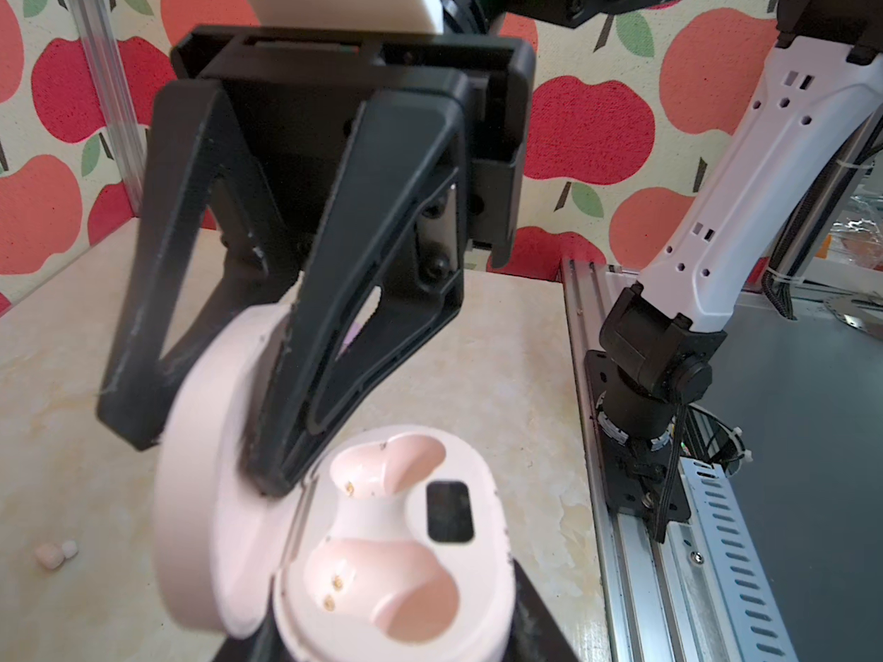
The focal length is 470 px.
**Question:** Is the gripper currently to the right of the pink bud near x=54, y=553, so that it must move left?
1) Yes
2) No
**Answer:** 1

**Question:** What move in the gripper's own frame would carry the fingertips to the pink case near x=385, y=555? (Unit: millimeters)
**Answer:** 2 millimeters left, 18 millimeters up, 9 millimeters back

**Question:** Along the approach vector, what's the offset from the TCP to the pink bud near x=54, y=553?
1) 188 millimeters
2) 330 millimeters
**Answer:** 1

